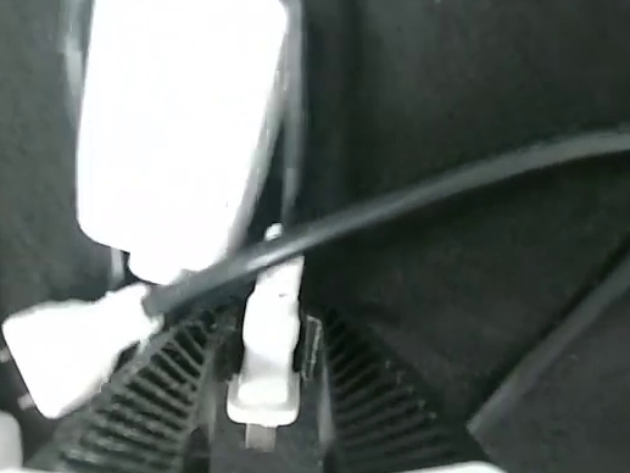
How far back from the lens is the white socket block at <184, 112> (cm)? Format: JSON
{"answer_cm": 9.1}
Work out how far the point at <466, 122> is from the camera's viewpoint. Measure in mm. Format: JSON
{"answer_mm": 104}
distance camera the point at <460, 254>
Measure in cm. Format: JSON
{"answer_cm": 11.4}
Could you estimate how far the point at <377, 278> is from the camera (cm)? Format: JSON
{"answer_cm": 11.8}
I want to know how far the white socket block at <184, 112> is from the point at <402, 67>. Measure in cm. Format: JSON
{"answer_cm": 4.1}
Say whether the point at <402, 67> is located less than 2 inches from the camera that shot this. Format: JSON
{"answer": false}
